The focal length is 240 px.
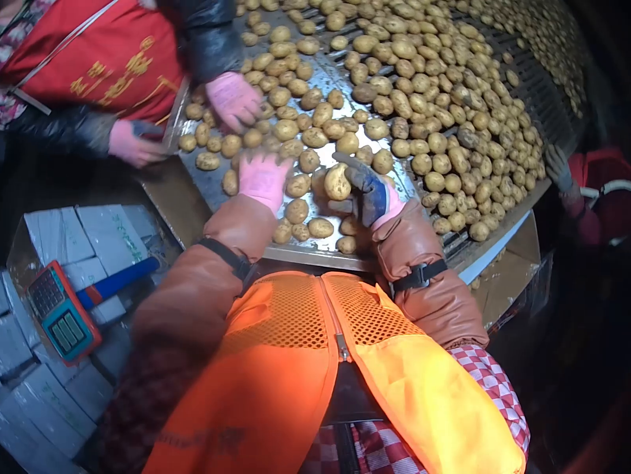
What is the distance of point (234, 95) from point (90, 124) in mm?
304

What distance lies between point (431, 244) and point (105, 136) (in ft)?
2.031

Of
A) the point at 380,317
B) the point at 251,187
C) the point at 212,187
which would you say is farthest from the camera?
the point at 212,187

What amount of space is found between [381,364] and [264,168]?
1.202ft

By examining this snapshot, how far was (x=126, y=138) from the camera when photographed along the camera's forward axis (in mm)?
338

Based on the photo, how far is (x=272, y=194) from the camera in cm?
41.9

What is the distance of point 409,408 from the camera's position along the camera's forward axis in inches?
5.65

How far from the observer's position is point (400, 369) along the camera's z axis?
0.184 metres

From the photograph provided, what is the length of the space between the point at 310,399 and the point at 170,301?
20.2cm

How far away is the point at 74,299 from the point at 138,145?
1.335ft

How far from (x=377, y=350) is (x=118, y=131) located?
560 mm

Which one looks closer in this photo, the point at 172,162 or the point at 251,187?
the point at 251,187

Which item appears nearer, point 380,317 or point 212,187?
point 380,317

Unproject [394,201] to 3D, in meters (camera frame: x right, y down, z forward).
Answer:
(0.128, -0.057, 0.376)

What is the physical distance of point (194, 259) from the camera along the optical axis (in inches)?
12.01

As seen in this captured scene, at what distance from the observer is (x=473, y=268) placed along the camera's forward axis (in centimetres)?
53.0

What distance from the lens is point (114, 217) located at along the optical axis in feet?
2.672

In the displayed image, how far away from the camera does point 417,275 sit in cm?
35.1

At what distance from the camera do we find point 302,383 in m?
0.174

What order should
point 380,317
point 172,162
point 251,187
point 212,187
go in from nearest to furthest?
point 380,317 → point 251,187 → point 212,187 → point 172,162

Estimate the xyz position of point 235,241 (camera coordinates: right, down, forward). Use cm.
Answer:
(-11.8, 0.7, 34.7)

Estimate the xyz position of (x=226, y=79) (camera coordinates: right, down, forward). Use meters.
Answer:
(-0.158, -0.296, 0.363)
